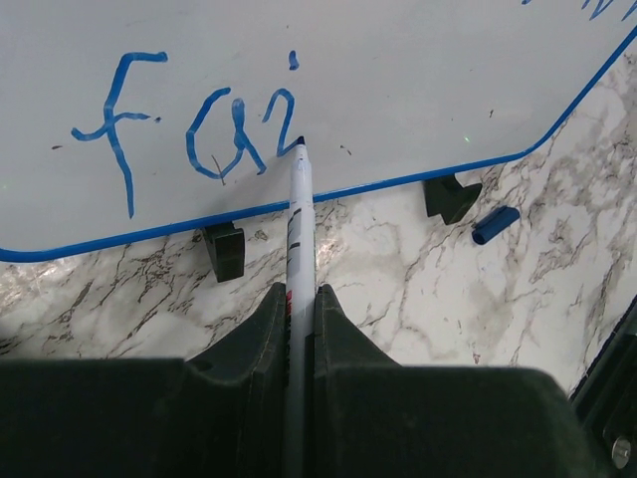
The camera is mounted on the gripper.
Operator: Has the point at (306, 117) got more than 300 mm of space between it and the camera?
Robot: no
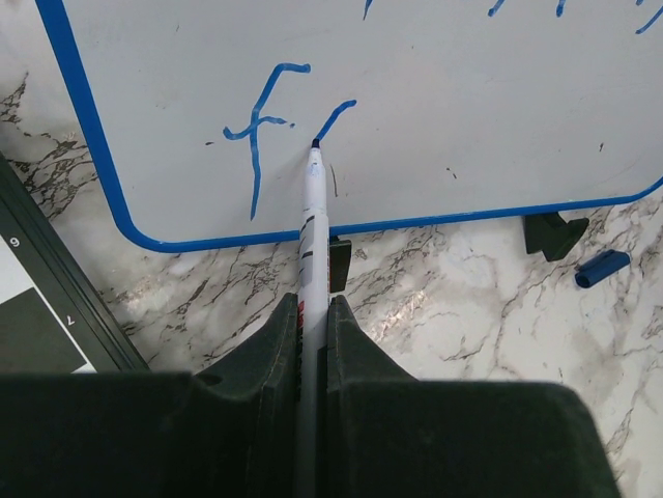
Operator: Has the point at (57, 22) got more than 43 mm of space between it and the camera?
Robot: yes
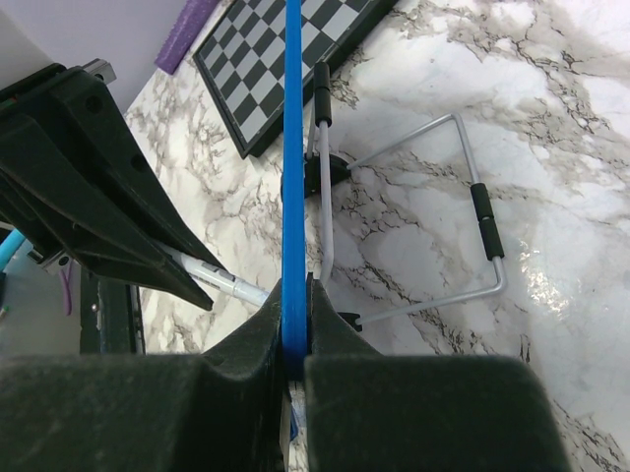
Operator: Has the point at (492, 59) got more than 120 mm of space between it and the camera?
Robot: yes
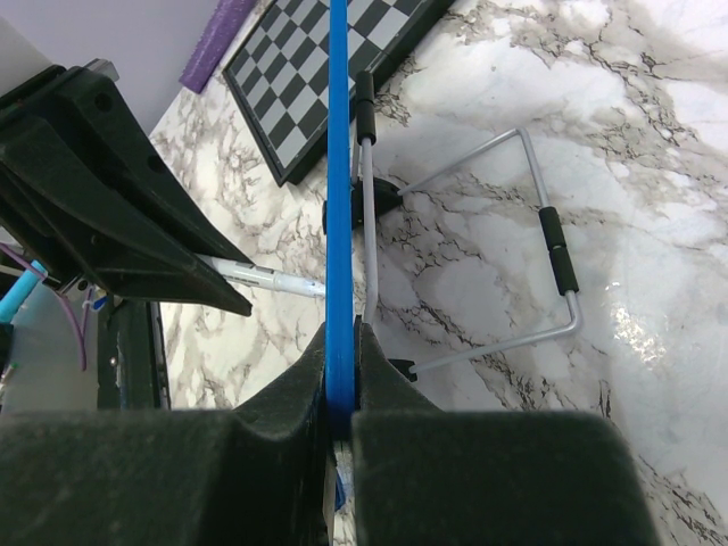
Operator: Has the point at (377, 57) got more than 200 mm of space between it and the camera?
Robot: yes
